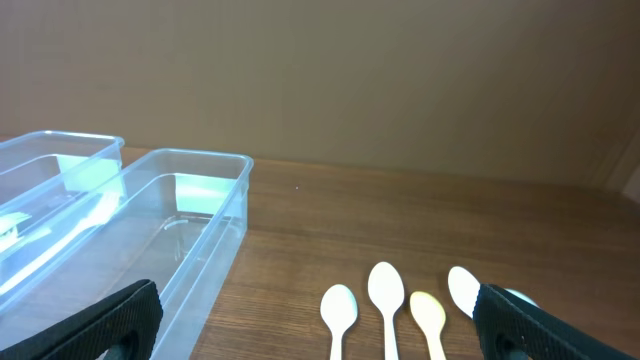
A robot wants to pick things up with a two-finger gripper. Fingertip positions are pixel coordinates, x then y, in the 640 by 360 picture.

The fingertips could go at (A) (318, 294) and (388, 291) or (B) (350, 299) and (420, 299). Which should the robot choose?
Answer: B

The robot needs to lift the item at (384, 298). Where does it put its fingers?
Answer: [[358, 300], [413, 303]]

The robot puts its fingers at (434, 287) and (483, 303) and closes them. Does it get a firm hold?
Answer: Yes

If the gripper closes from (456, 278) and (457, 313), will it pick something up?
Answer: No

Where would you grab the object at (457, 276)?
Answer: [[435, 283], [482, 303]]

